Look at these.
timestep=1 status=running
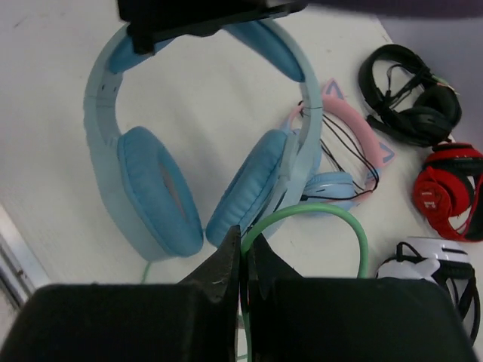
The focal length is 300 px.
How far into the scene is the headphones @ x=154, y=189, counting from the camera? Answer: 21.1 centimetres
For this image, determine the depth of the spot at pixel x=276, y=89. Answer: 47.5 centimetres
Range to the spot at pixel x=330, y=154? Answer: 47.8 centimetres
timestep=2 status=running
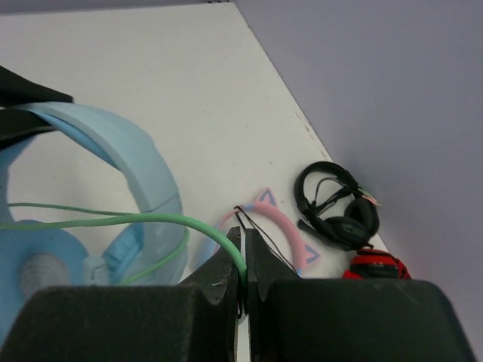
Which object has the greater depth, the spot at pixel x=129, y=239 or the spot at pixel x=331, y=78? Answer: the spot at pixel x=331, y=78
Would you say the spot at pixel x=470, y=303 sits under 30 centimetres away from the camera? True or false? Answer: false
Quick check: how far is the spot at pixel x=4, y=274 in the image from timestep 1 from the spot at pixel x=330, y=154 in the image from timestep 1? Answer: 45.0 centimetres
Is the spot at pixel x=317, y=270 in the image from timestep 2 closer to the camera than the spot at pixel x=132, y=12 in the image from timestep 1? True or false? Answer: false
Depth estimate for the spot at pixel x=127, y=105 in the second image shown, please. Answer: 57.8 centimetres
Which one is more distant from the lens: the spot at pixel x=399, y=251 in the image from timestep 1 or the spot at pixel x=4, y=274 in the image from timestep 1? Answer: the spot at pixel x=399, y=251 in the image from timestep 1
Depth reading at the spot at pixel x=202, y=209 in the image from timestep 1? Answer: 39.8 centimetres
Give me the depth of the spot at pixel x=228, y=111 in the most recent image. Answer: 65.6 centimetres
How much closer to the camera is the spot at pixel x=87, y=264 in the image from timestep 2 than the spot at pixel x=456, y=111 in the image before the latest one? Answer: 31.4 centimetres
